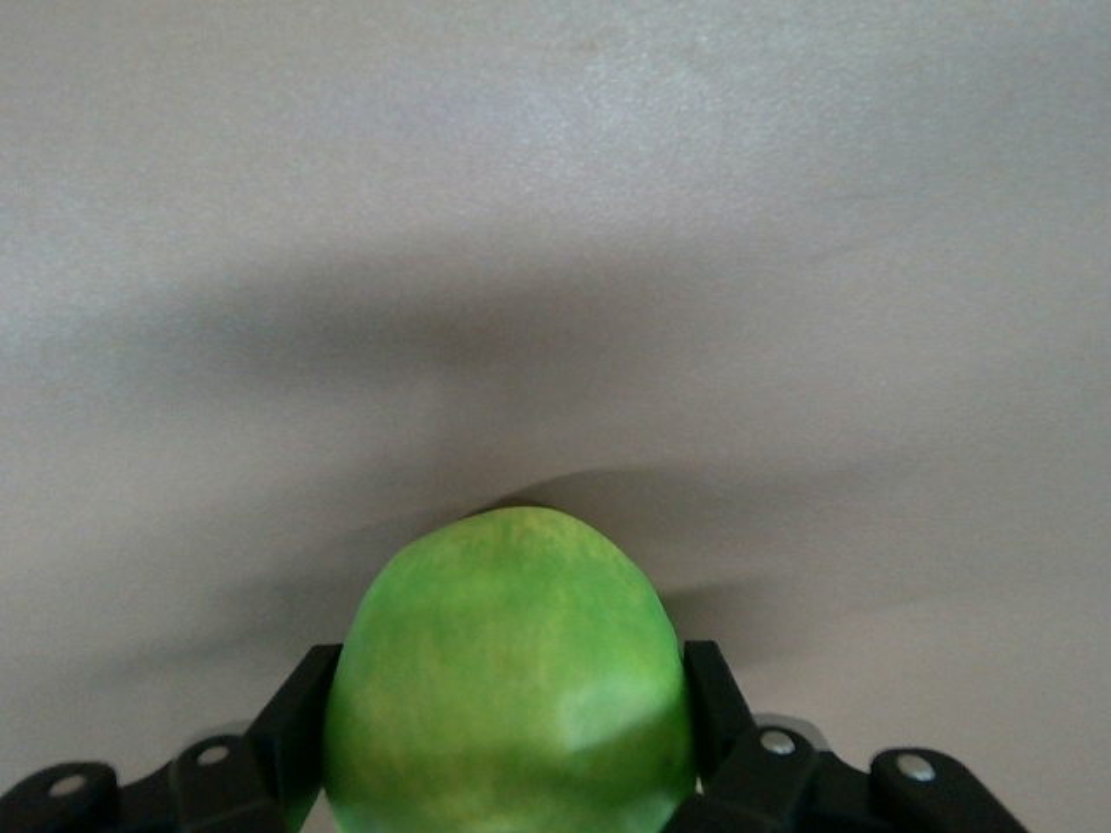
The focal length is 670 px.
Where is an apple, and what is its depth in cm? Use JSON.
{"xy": [507, 698], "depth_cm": 11.2}
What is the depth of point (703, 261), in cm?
14.9
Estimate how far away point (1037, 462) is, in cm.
16.3
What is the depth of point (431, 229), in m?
0.147
